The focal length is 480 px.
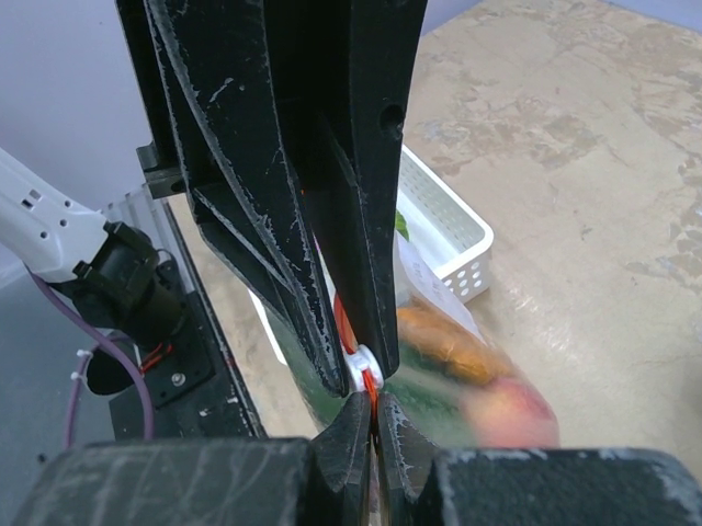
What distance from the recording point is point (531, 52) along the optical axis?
26.43 inches

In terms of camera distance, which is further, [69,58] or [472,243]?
[69,58]

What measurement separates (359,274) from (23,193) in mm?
369

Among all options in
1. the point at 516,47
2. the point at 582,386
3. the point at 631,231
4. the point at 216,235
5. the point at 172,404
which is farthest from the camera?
the point at 516,47

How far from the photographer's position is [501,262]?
0.476m

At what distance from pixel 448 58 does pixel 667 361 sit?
0.545 m

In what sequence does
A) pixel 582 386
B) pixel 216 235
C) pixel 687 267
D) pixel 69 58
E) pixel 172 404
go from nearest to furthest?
pixel 216 235
pixel 582 386
pixel 687 267
pixel 172 404
pixel 69 58

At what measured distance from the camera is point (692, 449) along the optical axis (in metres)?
0.327

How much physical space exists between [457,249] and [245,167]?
1.317 ft

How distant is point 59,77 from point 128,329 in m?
0.357

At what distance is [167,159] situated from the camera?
0.539ft

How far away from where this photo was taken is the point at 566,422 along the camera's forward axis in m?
0.367

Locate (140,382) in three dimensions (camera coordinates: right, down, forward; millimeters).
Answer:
(-221, 127, 514)

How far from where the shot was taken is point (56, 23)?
0.593m

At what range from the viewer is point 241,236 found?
151 mm

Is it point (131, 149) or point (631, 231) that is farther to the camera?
point (131, 149)

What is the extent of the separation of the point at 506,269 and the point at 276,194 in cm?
39.2

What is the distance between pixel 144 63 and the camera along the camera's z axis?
0.443 ft

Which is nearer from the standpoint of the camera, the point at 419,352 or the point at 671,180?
the point at 419,352

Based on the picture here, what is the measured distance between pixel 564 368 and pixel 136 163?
0.663 metres

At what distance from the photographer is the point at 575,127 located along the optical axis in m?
0.556

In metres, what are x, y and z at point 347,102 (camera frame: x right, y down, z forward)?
(-0.001, -0.040, 0.121)

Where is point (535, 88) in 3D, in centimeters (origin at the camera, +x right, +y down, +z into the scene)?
(24.7, -23.4, 62.1)
